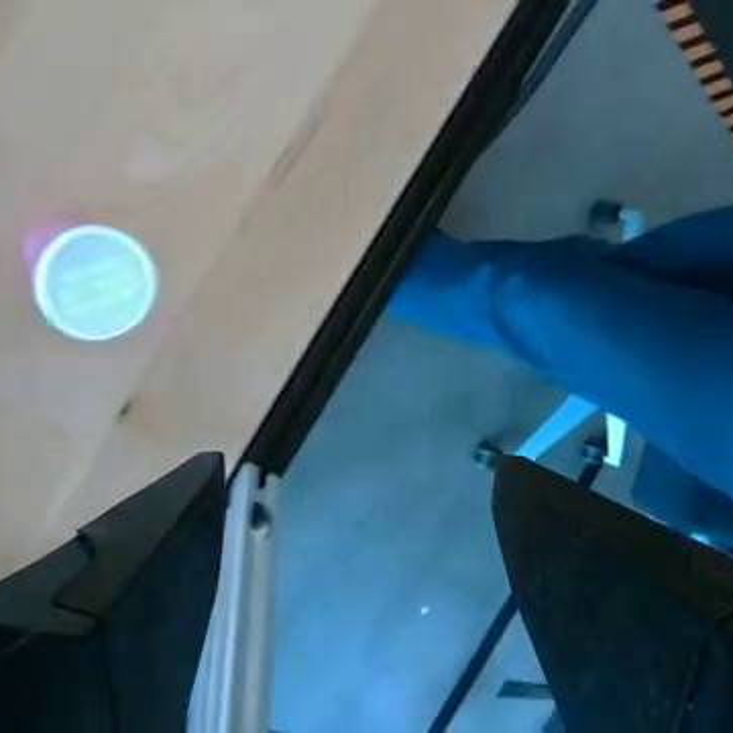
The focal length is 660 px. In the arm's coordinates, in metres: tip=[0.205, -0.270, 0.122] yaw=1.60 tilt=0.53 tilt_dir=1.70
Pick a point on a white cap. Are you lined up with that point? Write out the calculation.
White cap: pixel (92, 273)
Spot straight below the gripper: (131, 319)
Error right in the picture: about -0.021 m
Error up in the picture: about 0.024 m
Picture right, in the arm's axes = (cos(yaw), sin(yaw)) = (cos(1.60), sin(1.60)) = (-0.029, 1.000)
Picture up, in the arm's axes = (-sin(yaw), cos(yaw)) = (-1.000, -0.029)
Move = error right * picture right + error up * picture up = -0.021 * (-0.029, 1.000) + 0.024 * (-1.000, -0.029) = (-0.023, -0.022) m
New position = tip + move = (0.205, -0.270) + (-0.023, -0.022) = (0.182, -0.292) m
Distance to move = sqrt((-0.023)^2 + (-0.022)^2) = 0.032 m
Lined up (within 0.02 m)? 0.032 >= 0.02, so no
